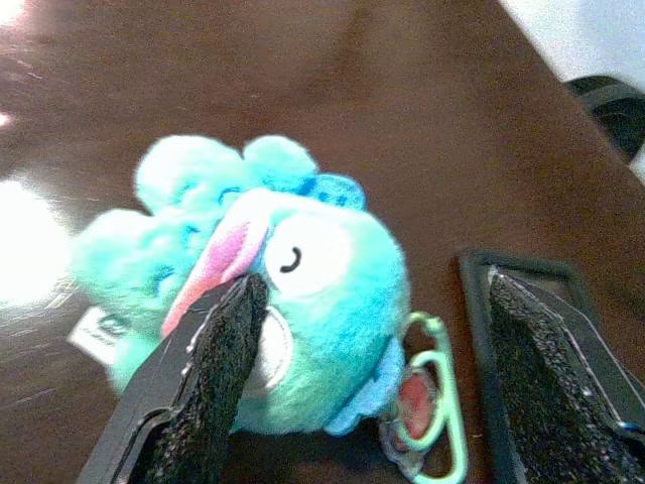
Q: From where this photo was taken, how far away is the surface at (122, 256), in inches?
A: About 4.0 inches.
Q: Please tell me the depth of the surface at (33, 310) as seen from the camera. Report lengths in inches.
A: Somewhere near 4.9 inches.
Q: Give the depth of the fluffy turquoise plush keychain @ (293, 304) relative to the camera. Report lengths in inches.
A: The depth is 4.2 inches.
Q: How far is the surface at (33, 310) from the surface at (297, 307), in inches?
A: Around 3.3 inches.
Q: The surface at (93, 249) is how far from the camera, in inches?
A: About 4.0 inches.
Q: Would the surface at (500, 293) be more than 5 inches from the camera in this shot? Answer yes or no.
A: No.
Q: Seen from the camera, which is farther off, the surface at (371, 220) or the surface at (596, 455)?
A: That would be the surface at (371, 220).
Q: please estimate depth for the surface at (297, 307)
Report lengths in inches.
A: The depth is 4.2 inches.
